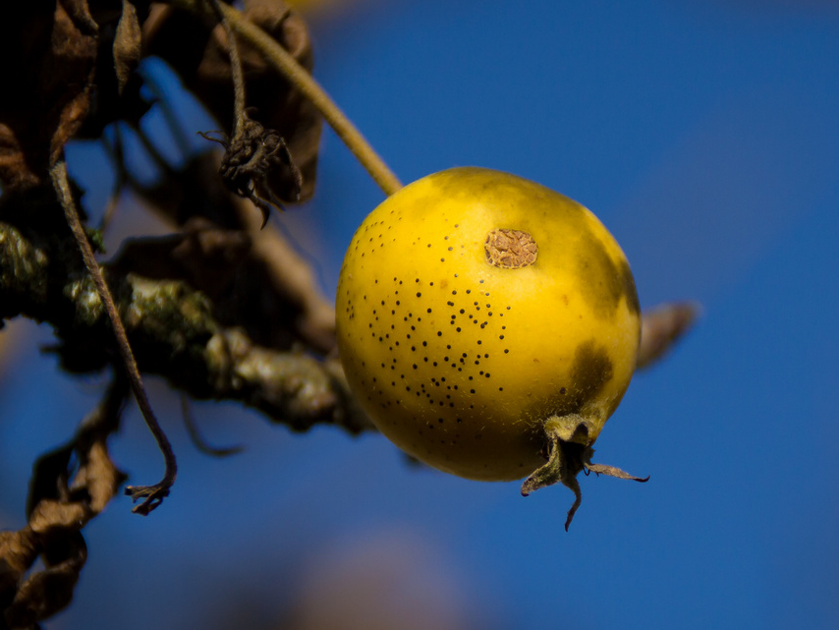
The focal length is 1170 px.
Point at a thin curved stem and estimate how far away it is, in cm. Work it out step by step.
Pixel: (122, 338)
Edges: (58, 159), (163, 497)
Span in pixels = √((163 - 58)² + (497 - 159)²) = 354 px
Physical span ≈ 2.8 cm
Distance from the camera = focal length · physical span / span in pixels = 1170 · 2.8 / 354 = 9.3 cm
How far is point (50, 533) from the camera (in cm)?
9.8
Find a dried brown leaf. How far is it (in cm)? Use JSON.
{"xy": [0, 85], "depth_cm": 9.7}
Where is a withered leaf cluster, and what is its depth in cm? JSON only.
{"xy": [100, 18], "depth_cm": 9.5}
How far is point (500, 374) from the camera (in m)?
0.091
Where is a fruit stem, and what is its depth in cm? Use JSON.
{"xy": [281, 63], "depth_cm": 10.2}
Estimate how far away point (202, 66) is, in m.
0.107
